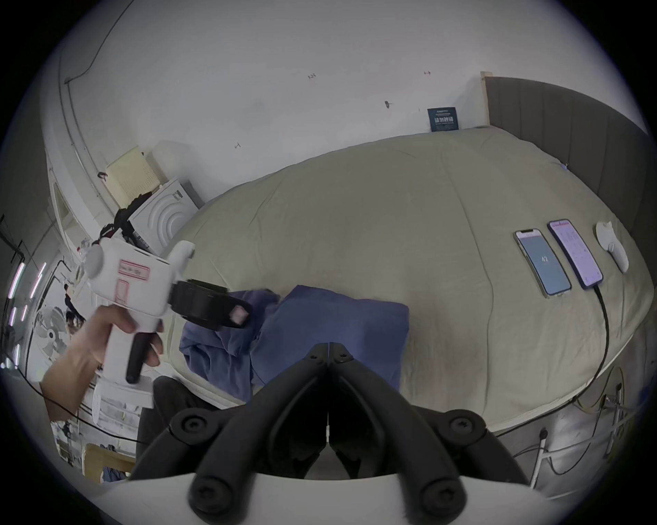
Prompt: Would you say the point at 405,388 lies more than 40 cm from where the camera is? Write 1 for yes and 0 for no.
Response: 0

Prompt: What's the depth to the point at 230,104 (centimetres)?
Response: 87.7

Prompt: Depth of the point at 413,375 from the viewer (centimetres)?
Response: 19.7

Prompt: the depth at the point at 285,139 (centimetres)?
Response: 105.2

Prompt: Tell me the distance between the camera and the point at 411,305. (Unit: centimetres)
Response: 26.1

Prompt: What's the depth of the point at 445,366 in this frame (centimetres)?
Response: 18.7

